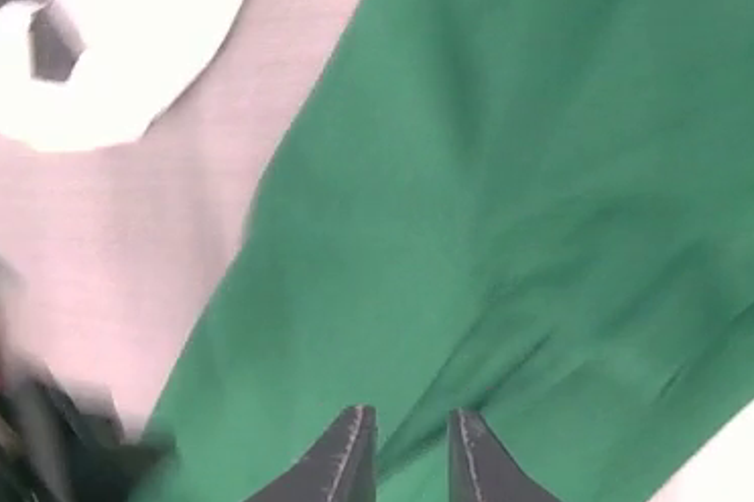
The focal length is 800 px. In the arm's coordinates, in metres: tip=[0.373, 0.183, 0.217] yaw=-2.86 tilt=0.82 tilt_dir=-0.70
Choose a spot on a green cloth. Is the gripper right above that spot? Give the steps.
Green cloth: pixel (653, 96)
Spot straight below the gripper: (667, 279)
Gap right in the image ≈ -0.011 m
Gap up in the image ≈ 0.069 m
Image right, in the arm's axes = (cos(yaw), sin(yaw)) = (cos(-2.86), sin(-2.86)) = (-0.961, -0.278)
Image up, in the arm's axes = (-sin(yaw), cos(yaw)) = (0.278, -0.961)
Move = gap right * image right + gap up * image up = -0.011 * (-0.961, -0.278) + 0.069 * (0.278, -0.961) = (0.030, -0.063) m
New position = tip + move = (0.373, 0.183) + (0.030, -0.063) = (0.403, 0.120) m
Length of the move = sqrt(0.030^2 + (-0.063)^2) = 0.070 m
Lined up (within 0.02 m)? 0.070 >= 0.02, so no
